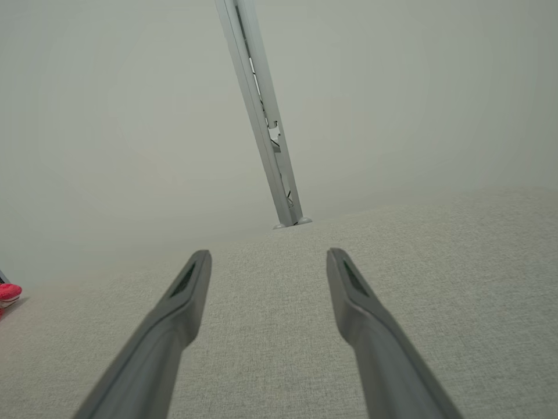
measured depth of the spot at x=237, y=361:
250 mm
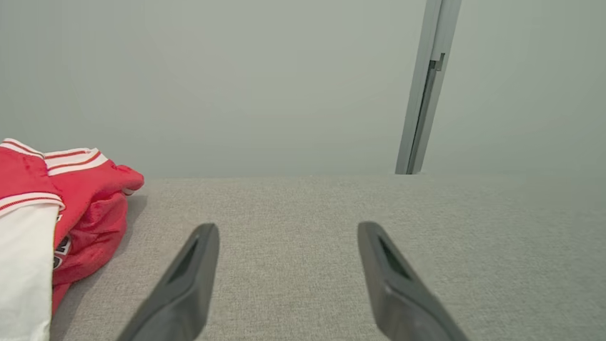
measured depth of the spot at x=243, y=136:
742 mm
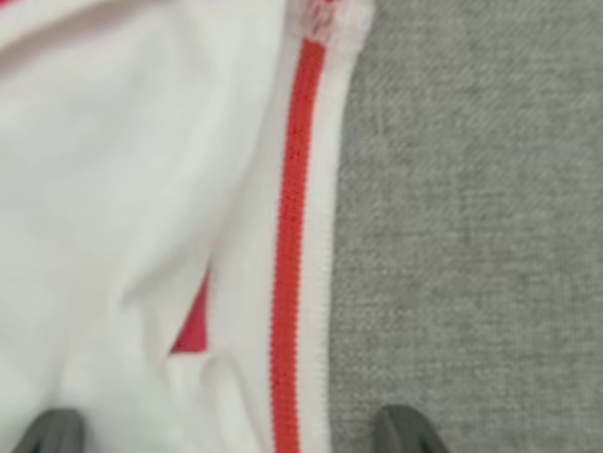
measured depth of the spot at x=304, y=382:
90 mm
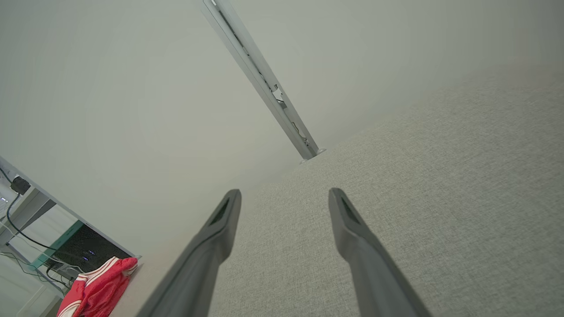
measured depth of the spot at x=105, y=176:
823 mm
